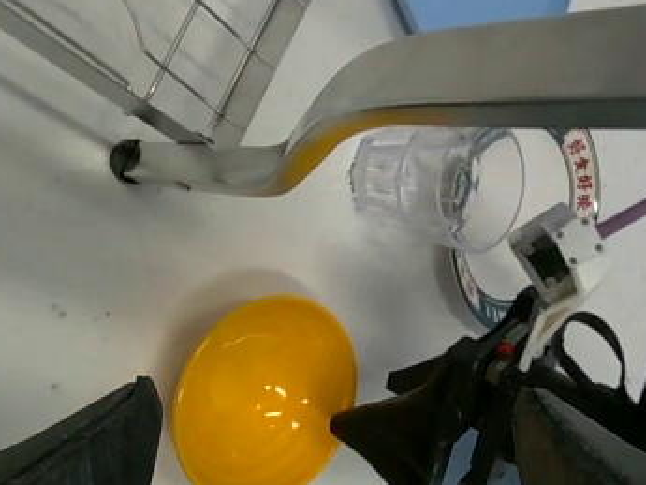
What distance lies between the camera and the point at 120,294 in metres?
0.406

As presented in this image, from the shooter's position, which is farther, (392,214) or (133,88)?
(392,214)

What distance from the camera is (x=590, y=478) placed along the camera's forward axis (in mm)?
95

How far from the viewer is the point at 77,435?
0.367 feet

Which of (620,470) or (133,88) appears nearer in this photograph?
(620,470)

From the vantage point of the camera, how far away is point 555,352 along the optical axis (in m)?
0.394

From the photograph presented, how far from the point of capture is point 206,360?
0.414 metres

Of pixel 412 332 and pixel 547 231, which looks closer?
pixel 547 231

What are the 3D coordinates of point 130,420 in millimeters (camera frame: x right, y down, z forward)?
(-35, 32, 133)

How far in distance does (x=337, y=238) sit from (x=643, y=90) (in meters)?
0.384

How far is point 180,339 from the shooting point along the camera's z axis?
0.433 meters

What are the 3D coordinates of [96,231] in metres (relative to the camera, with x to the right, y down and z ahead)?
(-0.119, -0.005, 0.394)

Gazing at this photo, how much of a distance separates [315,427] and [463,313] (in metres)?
0.188

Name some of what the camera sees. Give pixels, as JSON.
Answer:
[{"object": "clear glass", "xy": [433, 186]}]

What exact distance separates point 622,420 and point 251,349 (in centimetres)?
21.7

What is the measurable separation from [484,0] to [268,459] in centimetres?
36.4

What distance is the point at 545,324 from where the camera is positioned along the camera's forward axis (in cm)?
37.3

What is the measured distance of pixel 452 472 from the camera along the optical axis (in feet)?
1.416
